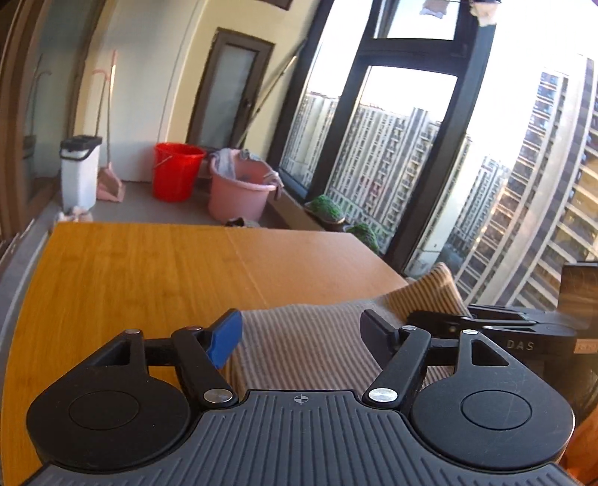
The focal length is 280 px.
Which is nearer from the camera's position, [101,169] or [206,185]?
[101,169]

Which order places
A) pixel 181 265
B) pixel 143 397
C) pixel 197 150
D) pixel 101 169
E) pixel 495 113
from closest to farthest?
1. pixel 143 397
2. pixel 181 265
3. pixel 495 113
4. pixel 101 169
5. pixel 197 150

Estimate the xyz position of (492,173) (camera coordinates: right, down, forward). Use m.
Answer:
(0.679, -0.259, 0.784)

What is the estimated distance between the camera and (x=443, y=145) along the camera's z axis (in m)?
0.850

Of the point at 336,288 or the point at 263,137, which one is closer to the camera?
the point at 336,288

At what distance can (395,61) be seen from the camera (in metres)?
1.042

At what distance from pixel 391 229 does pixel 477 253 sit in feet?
1.310

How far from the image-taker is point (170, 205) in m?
1.560

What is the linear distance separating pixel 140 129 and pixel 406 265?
176.5 cm

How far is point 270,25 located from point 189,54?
1.987 ft

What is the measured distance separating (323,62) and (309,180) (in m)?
0.884

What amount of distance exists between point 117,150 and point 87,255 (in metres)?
1.707

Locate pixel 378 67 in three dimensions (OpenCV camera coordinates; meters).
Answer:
(0.413, -0.937, 1.199)

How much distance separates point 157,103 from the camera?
1.481 meters

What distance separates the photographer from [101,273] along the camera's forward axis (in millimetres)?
238

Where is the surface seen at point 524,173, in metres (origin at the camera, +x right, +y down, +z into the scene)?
(0.761, -0.247, 0.684)

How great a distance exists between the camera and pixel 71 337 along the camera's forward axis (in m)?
0.163

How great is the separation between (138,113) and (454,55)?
5.855ft

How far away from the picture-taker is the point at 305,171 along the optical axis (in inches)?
69.86

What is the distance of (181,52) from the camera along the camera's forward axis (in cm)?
136.5

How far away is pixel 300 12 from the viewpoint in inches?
59.42

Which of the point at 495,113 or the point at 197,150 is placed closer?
the point at 495,113

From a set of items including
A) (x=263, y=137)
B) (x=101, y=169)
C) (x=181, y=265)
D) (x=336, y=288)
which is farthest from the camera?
(x=263, y=137)
